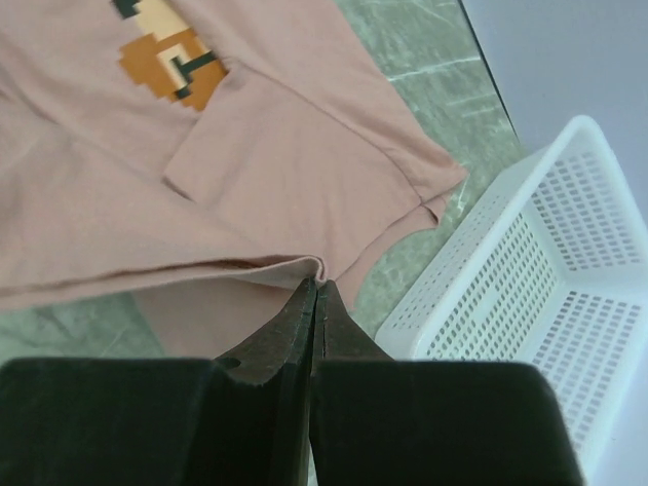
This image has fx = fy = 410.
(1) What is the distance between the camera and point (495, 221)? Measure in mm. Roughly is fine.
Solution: The depth is 331 mm.
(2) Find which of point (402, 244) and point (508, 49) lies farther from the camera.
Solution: Point (508, 49), it's more distant.
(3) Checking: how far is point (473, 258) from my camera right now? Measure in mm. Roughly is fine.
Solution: That's 309 mm.
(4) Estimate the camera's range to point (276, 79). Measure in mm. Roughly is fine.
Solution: 345 mm or so.
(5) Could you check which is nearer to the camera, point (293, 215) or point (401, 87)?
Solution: Pretty sure it's point (293, 215).
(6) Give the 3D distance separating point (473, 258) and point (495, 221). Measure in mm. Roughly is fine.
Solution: Roughly 46 mm in a straight line.
